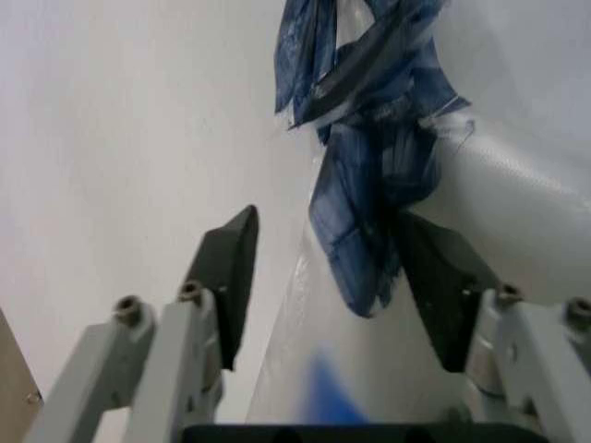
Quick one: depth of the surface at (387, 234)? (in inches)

The camera sees the surface at (387, 234) at a depth of 4.6 inches.

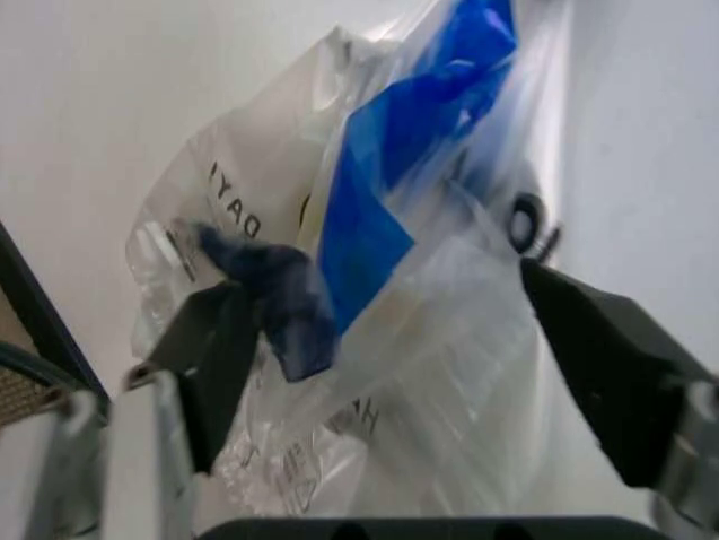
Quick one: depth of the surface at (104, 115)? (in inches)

The camera sees the surface at (104, 115) at a depth of 16.0 inches.

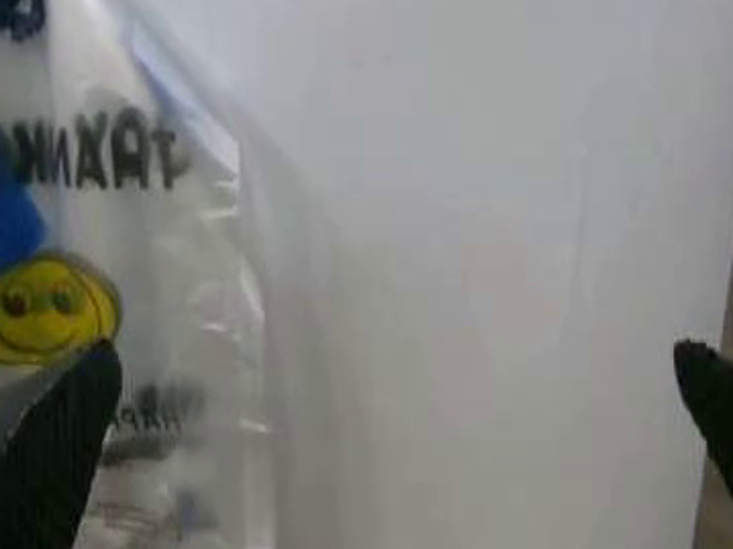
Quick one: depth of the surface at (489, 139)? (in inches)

The camera sees the surface at (489, 139) at a depth of 18.9 inches.

